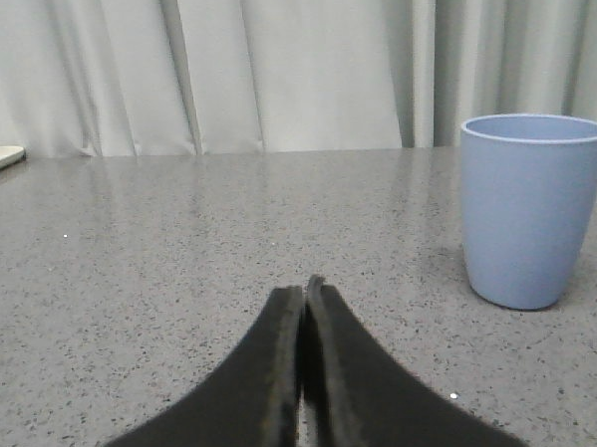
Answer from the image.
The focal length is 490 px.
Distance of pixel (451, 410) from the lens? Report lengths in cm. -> 6.9 cm
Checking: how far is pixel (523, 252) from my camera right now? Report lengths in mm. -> 277 mm
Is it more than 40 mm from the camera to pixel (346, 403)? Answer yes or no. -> yes
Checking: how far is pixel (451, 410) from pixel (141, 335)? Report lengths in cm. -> 24.9 cm
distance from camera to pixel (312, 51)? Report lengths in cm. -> 64.1 cm
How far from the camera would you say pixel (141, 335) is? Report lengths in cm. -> 28.8 cm
